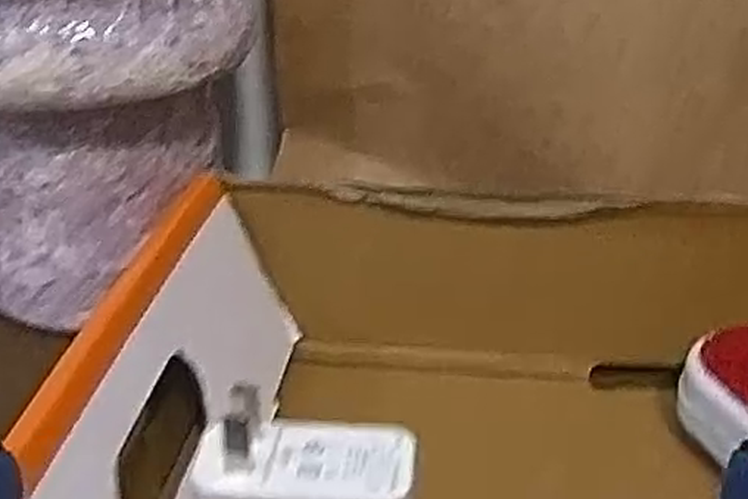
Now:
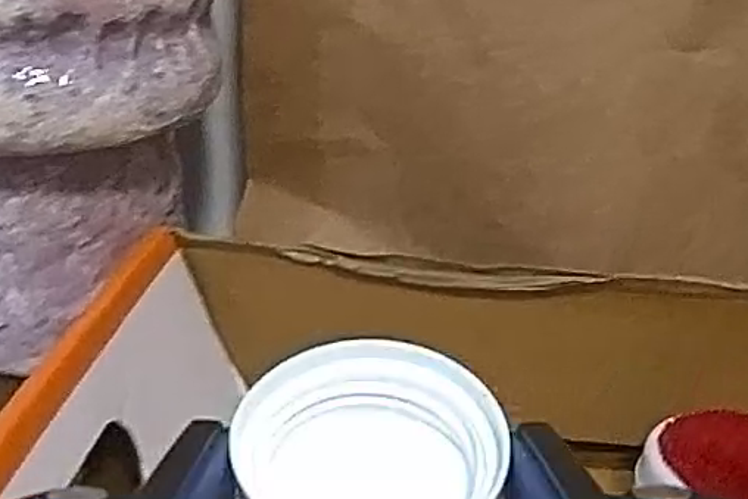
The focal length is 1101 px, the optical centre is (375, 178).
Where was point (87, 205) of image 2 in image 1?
[132, 158]
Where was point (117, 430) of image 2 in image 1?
[179, 364]
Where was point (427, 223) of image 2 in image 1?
[461, 161]
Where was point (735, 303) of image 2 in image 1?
out of view
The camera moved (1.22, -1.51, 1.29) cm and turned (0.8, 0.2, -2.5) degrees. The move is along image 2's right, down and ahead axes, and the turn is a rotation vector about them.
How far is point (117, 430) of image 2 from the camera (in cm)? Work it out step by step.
In image 1: (179, 364)
Lens distortion: too large to triangulate
Depth by eye ≈ 28.8 cm
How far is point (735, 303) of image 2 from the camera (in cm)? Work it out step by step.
In image 1: out of view, so can't triangulate
Depth by eye ≈ 33.8 cm
